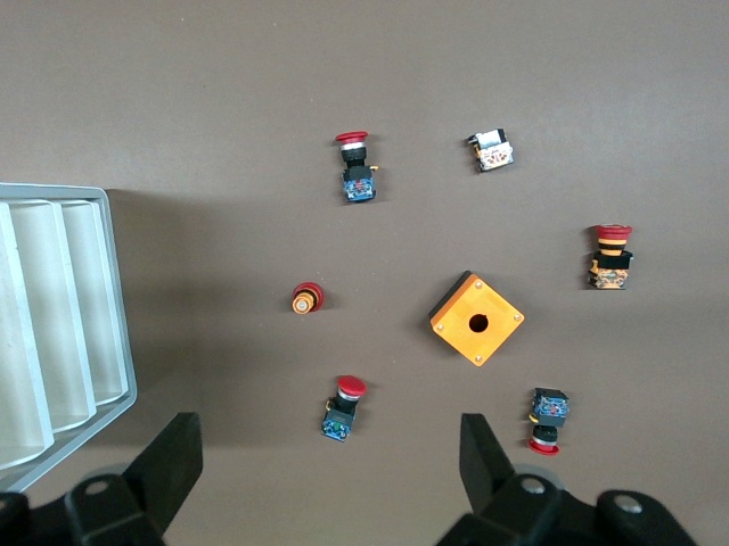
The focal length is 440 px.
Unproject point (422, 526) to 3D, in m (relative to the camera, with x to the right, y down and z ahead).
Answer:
(0.075, 0.346, 0.611)

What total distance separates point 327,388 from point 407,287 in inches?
6.72

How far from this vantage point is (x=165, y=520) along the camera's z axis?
12.4 cm

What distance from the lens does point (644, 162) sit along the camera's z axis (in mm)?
514

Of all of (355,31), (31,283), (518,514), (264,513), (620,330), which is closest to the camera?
(518,514)

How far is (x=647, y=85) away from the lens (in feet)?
1.638

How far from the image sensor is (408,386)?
1.885 feet

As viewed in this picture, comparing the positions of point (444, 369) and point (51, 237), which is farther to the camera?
point (444, 369)

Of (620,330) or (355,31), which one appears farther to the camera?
(620,330)

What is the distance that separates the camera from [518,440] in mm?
582

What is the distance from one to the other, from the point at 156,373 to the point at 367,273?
1.029 feet

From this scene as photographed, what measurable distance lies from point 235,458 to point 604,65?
676mm

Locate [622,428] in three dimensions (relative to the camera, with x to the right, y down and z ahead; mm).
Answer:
(333, 197, 573)

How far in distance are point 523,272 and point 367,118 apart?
264 mm

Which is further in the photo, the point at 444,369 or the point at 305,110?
the point at 444,369

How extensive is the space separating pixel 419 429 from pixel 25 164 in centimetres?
60.3

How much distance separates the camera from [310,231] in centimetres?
54.4

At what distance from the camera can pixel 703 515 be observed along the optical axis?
589 millimetres

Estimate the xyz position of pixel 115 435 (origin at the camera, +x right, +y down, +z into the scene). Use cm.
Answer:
(-34.9, 21.8, 60.6)

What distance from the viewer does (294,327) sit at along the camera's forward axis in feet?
1.859

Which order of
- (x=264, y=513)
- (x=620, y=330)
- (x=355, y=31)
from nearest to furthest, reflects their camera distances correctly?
(x=355, y=31)
(x=620, y=330)
(x=264, y=513)

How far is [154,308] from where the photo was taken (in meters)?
0.571

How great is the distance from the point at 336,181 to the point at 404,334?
8.24 inches
